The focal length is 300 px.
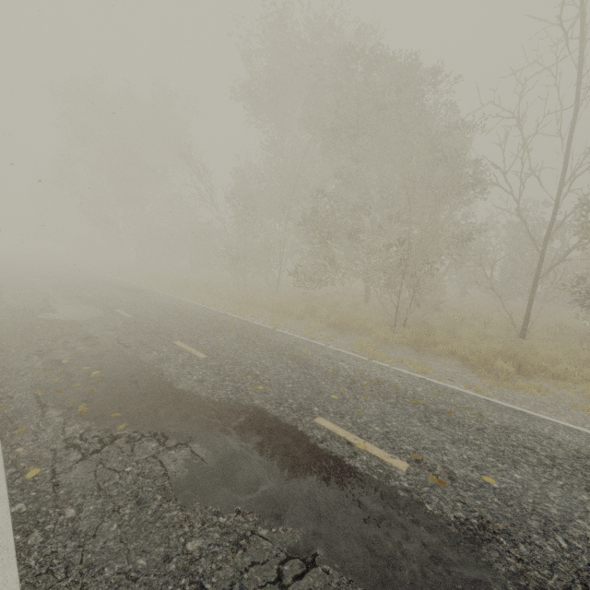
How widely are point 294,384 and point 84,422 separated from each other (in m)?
3.52

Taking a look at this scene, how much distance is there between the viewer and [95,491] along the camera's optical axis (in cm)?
324

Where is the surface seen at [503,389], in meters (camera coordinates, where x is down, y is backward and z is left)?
(2.30, -7.20, -5.09)

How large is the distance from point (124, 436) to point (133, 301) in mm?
10333

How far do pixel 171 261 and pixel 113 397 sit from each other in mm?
29838

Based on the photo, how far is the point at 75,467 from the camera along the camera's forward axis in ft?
11.7

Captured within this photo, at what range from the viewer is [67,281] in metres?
17.6

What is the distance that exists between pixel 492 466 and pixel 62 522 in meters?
5.06

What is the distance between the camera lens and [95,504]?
3082 mm

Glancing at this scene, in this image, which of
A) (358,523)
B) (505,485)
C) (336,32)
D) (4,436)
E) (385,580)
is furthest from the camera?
(336,32)

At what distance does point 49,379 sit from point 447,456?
23.2 ft

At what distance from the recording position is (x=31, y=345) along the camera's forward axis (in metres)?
7.36

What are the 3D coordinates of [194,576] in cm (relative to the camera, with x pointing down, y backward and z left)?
(235, -246, 84)

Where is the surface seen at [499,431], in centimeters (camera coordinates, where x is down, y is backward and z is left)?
(227, -489, -339)

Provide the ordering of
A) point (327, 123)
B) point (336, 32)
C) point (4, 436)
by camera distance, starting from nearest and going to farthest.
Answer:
point (4, 436) → point (327, 123) → point (336, 32)

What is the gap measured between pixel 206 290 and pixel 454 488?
648 inches

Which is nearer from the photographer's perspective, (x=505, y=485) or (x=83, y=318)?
(x=505, y=485)

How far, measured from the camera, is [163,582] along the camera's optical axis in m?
2.41

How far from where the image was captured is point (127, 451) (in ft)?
12.7

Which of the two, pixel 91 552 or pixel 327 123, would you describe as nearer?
pixel 91 552

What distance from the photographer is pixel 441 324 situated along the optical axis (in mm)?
13453

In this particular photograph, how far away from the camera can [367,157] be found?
1838cm

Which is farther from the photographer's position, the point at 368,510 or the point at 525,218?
the point at 525,218
